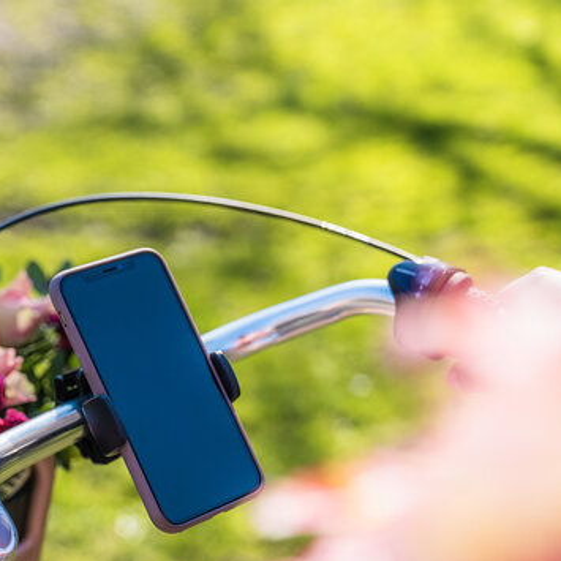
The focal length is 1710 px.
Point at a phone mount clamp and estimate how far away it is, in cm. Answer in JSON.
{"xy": [108, 419], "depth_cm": 84.3}
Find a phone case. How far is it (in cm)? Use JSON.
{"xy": [100, 391], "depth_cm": 85.2}
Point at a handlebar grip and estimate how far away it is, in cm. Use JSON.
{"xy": [430, 304], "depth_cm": 93.7}
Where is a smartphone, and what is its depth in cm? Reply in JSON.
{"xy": [158, 386], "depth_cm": 86.4}
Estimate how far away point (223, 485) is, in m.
0.862
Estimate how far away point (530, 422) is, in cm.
49.9
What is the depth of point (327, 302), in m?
0.970
